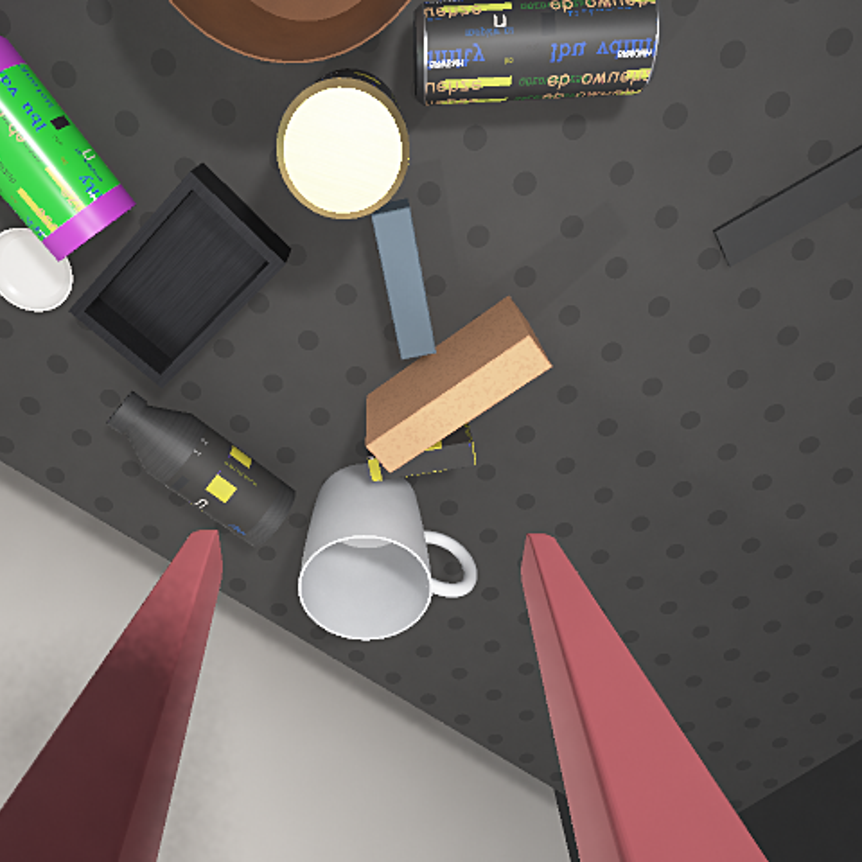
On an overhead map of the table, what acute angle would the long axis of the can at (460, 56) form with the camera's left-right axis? around 1 degree
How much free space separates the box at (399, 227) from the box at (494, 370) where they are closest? around 0.6 cm
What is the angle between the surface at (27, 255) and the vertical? around 90 degrees
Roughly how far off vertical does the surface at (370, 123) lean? around 90 degrees
